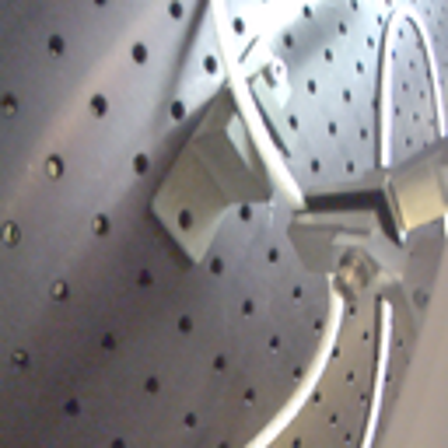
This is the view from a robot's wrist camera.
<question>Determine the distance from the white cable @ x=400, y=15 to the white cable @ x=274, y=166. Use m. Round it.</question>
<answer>0.21m</answer>
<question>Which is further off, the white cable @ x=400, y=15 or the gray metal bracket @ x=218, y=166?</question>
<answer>The white cable</answer>
